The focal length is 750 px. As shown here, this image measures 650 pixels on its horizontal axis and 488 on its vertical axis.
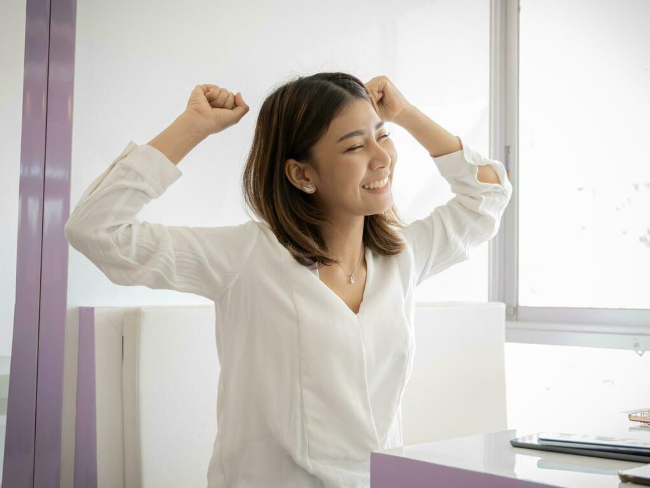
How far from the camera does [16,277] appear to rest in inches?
69.3

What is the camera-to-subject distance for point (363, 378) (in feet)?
4.15

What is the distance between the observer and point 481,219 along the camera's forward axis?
1.59 m

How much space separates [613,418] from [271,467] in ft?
1.88

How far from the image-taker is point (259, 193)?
4.70ft

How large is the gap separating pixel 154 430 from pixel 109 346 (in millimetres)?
221

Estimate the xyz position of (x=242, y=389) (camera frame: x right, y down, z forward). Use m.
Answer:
(-0.14, 0.25, 1.27)

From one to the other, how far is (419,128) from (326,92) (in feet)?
0.92

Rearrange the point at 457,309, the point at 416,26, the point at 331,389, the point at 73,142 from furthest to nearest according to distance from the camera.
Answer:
the point at 416,26 > the point at 457,309 > the point at 73,142 > the point at 331,389

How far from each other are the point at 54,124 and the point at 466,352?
138cm

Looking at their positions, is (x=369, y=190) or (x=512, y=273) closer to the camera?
(x=369, y=190)

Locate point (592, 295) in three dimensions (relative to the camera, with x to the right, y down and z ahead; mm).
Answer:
(1031, 199, 2828)

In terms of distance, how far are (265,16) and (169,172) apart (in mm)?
1067

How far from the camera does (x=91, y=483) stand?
1678 millimetres

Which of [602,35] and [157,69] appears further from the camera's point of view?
[602,35]

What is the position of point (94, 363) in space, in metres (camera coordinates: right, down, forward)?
(-0.52, 0.27, 1.69)

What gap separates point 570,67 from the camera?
9.46ft

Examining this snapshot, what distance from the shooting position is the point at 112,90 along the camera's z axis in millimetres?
1861

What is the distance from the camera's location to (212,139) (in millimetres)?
2070

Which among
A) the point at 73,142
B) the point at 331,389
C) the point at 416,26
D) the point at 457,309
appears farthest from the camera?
the point at 416,26

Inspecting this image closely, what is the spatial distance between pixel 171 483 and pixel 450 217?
860 mm

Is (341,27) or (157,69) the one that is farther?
(341,27)

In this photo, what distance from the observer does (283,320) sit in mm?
1266
